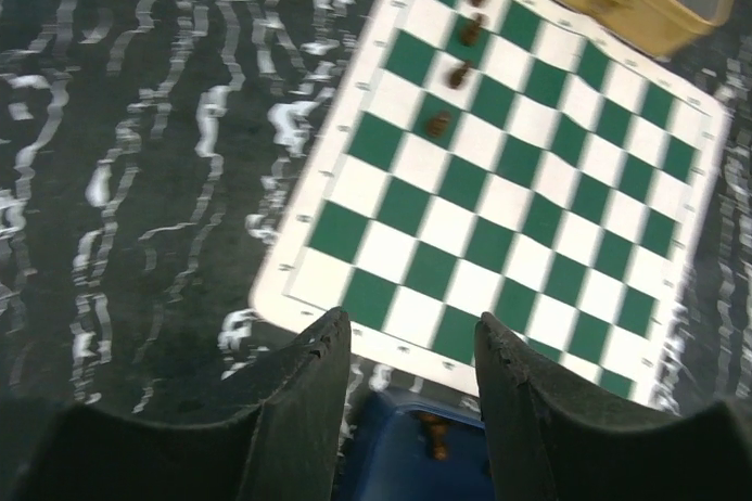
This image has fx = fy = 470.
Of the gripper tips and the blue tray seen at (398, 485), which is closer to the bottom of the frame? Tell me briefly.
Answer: The blue tray seen at (398, 485) is nearer the bottom of the frame than the gripper tips.
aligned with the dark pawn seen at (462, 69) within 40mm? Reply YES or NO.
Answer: NO.
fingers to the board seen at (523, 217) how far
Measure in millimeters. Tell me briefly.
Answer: Around 252mm to the board seen at (523, 217).
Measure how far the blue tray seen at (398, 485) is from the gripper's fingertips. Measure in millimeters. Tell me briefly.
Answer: 236mm, roughly.
